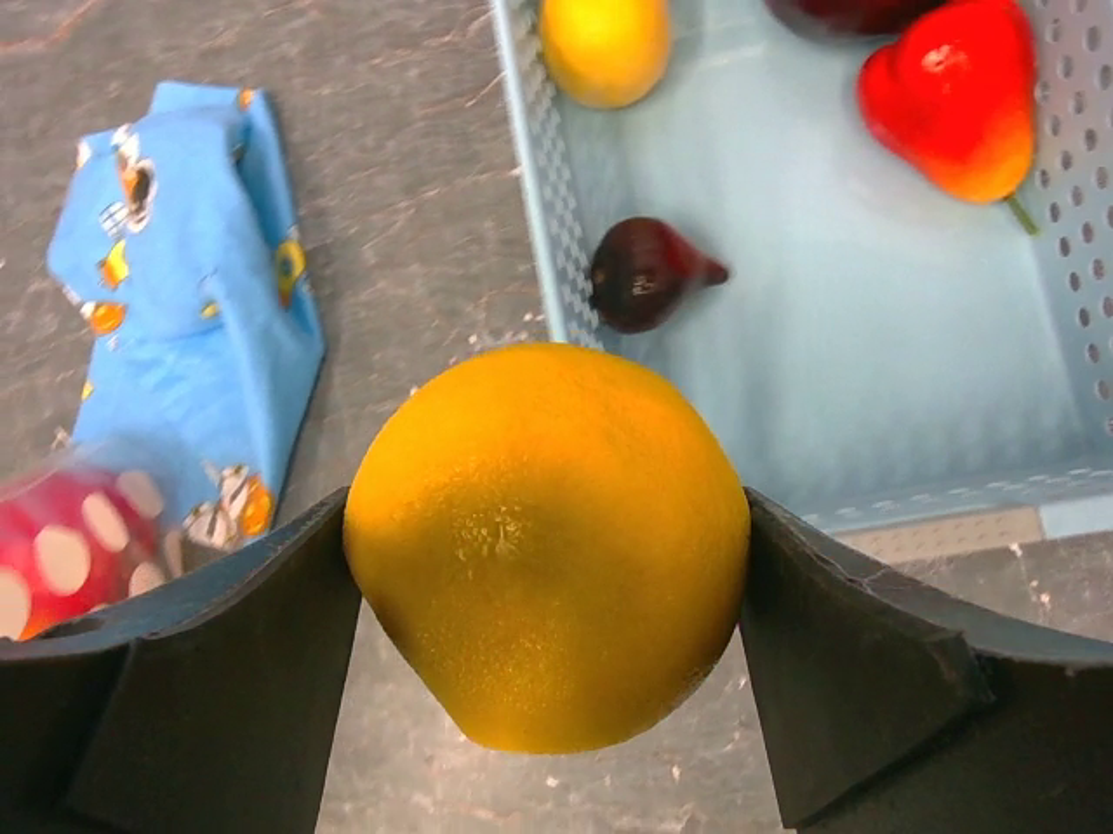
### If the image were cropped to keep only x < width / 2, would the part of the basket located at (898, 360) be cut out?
Yes

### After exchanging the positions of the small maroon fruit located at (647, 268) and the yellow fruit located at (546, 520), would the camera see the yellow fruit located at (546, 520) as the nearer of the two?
No

